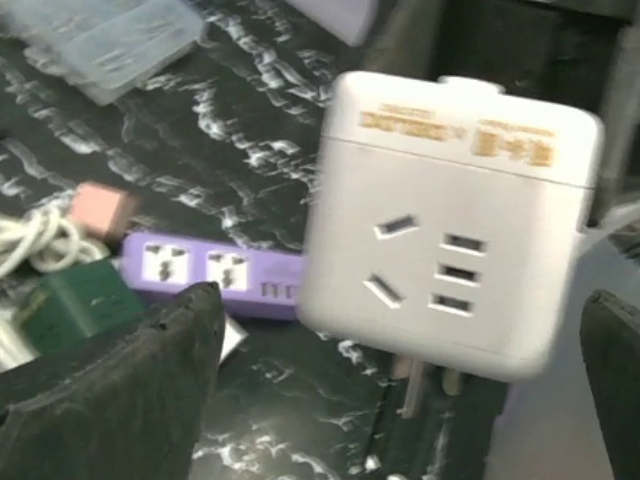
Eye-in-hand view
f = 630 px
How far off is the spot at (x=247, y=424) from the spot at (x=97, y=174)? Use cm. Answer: Around 24.4cm.
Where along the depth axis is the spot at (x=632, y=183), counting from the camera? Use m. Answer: Around 0.177m.
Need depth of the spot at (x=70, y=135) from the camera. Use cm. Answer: Around 56.6cm.
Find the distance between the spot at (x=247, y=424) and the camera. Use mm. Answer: Around 510mm.
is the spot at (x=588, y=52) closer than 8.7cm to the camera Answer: Nope.
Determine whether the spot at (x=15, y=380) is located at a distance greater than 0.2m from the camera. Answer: Nope.
